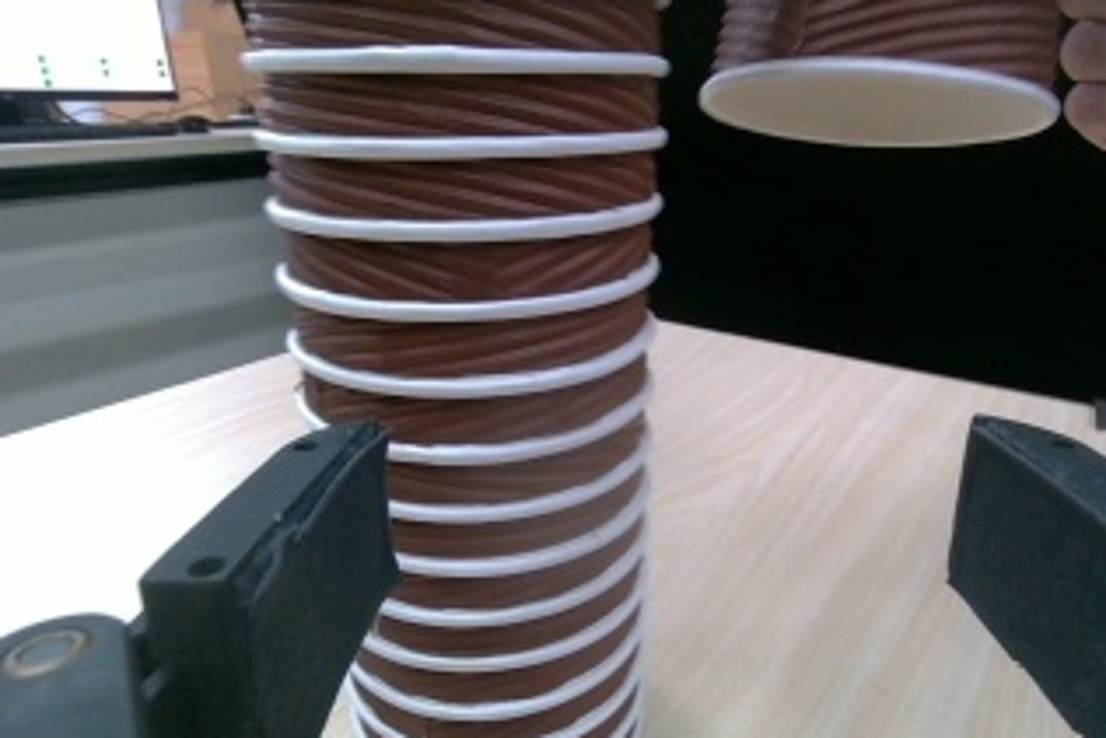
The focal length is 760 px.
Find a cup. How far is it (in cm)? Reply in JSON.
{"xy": [880, 71], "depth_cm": 16.3}
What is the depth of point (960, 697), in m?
0.248
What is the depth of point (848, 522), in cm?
34.6
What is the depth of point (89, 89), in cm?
145.8
